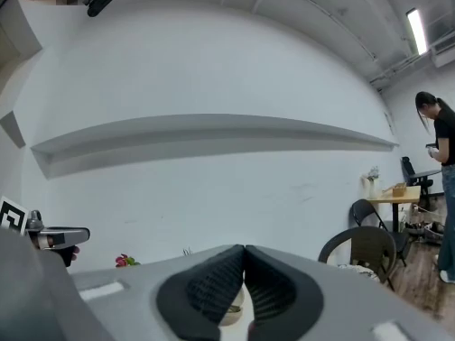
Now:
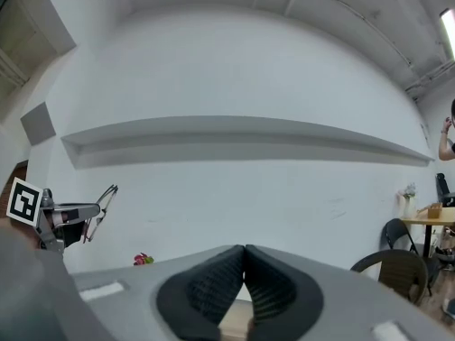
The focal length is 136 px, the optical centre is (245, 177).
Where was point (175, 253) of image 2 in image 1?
[154, 251]
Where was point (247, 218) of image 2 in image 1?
[219, 210]
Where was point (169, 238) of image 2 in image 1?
[146, 237]
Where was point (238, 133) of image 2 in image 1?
[205, 130]
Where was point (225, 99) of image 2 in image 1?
[190, 98]
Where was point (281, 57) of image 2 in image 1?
[246, 55]
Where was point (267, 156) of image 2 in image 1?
[234, 150]
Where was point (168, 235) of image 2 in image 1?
[145, 234]
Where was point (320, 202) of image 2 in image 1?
[287, 189]
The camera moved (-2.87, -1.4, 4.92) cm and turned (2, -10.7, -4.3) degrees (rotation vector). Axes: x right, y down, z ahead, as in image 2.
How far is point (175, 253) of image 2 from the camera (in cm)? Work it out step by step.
Match in image 1: (154, 251)
Lens distortion: too large to triangulate
Estimated depth: about 56.7 cm
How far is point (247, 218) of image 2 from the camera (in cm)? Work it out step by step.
Match in image 1: (219, 210)
Lens distortion: small
Without the rotation = (219, 210) rotated by (-2, 10.7, 4.3) degrees = (242, 213)
Parallax in x = 242 - 247 = -5 px, too small to triangulate
Estimated depth: about 66.6 cm
